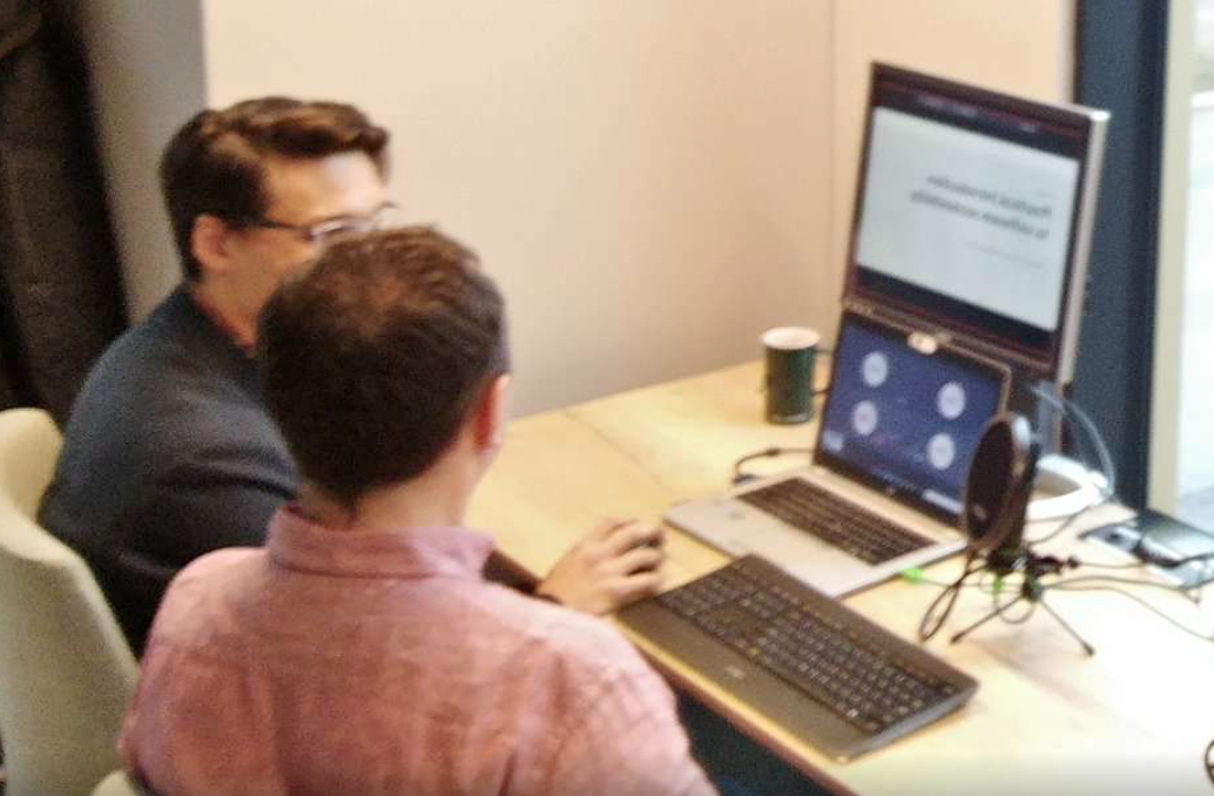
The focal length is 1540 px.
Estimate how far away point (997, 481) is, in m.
1.64
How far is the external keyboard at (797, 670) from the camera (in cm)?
157.5
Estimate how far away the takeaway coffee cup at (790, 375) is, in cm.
224.0
